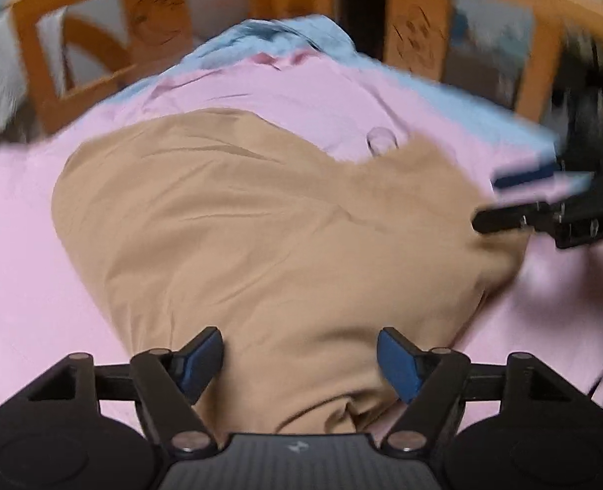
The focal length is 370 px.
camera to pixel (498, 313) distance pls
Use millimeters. approx. 253 mm
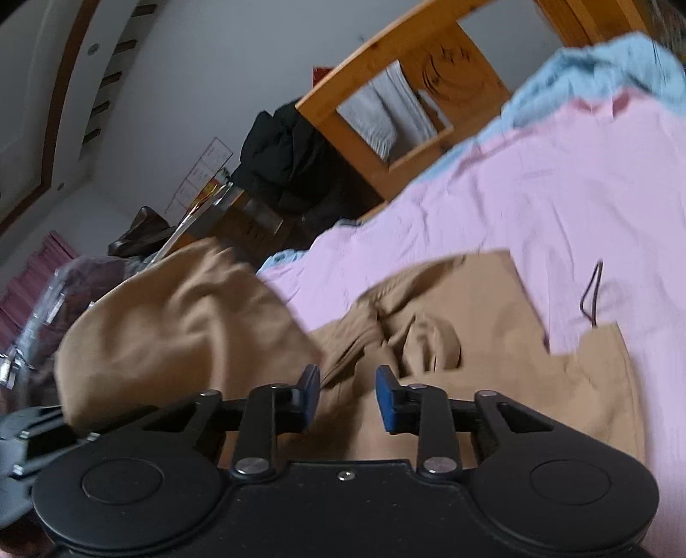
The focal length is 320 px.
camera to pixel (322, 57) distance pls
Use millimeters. approx. 1728 mm
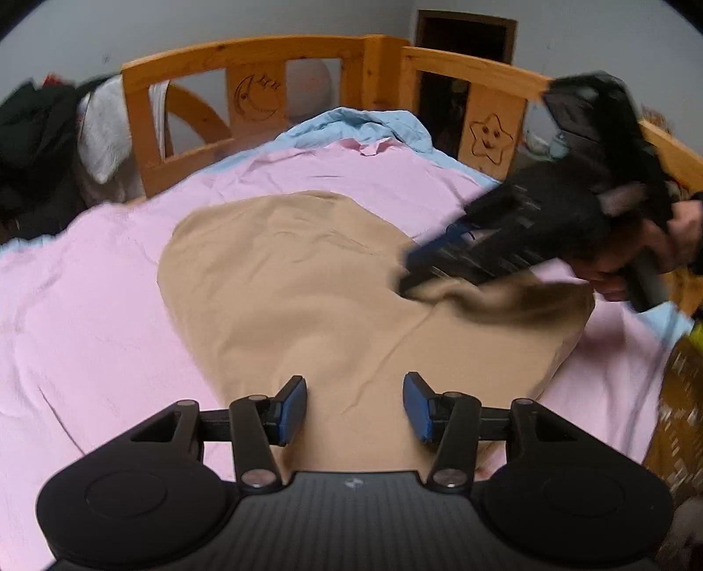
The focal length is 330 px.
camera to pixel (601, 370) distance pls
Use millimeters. approx. 261 mm
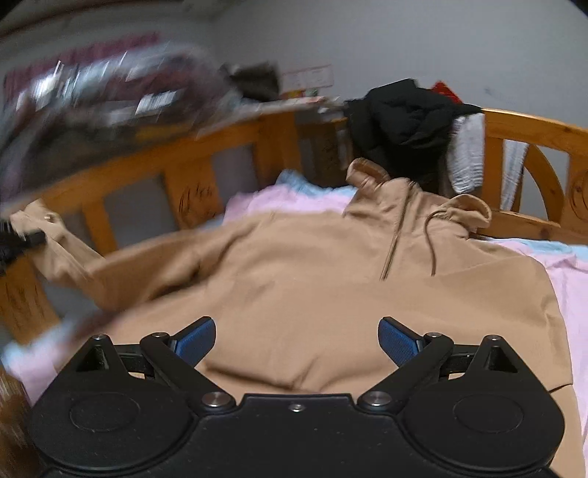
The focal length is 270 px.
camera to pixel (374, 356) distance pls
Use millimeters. approx. 275 mm
